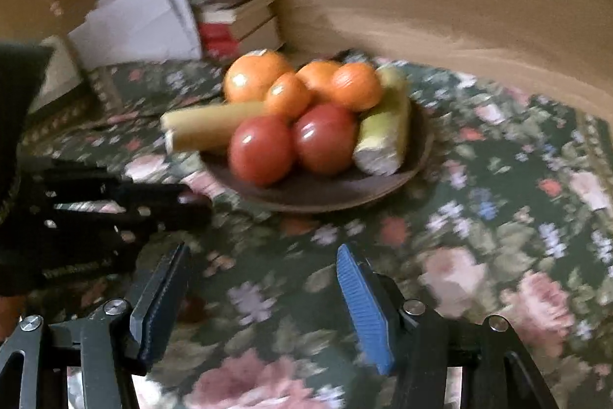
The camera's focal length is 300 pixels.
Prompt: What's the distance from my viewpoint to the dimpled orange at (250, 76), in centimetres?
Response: 25.0 cm

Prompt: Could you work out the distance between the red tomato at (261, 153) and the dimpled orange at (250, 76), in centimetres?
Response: 9.1 cm

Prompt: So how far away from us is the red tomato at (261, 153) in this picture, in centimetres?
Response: 19.3 cm

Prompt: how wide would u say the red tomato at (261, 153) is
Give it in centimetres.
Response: 4.4 cm

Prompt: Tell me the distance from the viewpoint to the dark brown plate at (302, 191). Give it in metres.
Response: 0.206 m

